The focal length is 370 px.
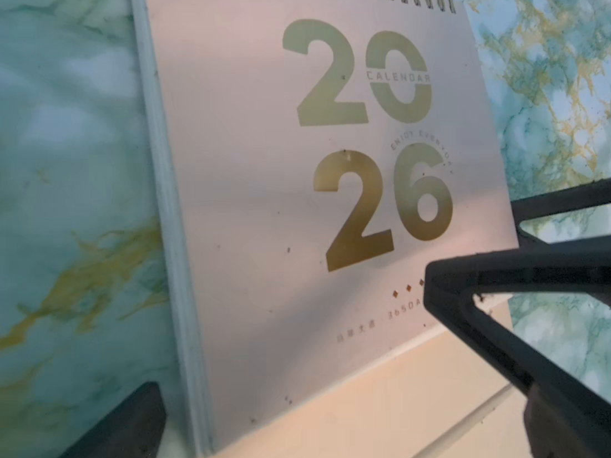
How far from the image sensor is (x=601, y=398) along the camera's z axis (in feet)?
0.284

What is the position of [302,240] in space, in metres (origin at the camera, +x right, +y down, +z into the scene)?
(0.000, 0.003, 0.121)

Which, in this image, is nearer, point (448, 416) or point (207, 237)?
point (207, 237)

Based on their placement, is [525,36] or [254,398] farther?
[525,36]

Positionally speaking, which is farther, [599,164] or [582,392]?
[599,164]

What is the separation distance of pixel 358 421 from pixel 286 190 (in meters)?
0.081

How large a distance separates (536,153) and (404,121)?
0.130m

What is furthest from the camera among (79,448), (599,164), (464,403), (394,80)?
(599,164)

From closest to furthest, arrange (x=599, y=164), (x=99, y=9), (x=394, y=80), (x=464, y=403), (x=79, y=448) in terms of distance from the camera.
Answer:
(x=79, y=448) < (x=99, y=9) < (x=394, y=80) < (x=464, y=403) < (x=599, y=164)

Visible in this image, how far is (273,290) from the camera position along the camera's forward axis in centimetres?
11.5

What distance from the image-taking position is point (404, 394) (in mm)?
150

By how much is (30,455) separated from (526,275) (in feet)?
0.407

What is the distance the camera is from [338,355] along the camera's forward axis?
0.409 ft

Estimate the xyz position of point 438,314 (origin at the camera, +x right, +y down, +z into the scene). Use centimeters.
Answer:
(4.2, 2.5, 11.7)

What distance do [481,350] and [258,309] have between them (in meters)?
0.065

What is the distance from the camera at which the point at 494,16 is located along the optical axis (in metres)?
0.212

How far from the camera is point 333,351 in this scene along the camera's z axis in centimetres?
12.4

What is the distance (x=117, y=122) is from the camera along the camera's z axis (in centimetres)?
10.5

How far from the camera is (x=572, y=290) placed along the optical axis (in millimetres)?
88

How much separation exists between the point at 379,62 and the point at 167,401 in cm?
12.9

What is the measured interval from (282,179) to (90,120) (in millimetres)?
54

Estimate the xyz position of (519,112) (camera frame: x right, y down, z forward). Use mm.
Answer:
(133, -68, 216)

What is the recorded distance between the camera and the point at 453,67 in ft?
0.546
